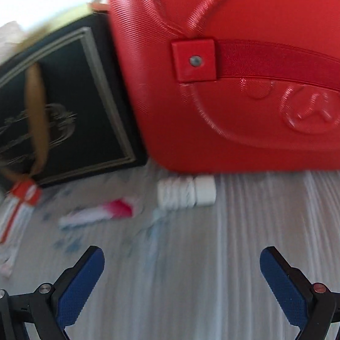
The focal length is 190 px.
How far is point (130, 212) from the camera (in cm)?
18.2
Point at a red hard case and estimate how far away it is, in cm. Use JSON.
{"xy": [263, 74], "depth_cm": 9.6}
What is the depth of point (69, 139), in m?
0.174
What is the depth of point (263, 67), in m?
0.093
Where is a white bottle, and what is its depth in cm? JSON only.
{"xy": [186, 192], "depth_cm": 16.8}
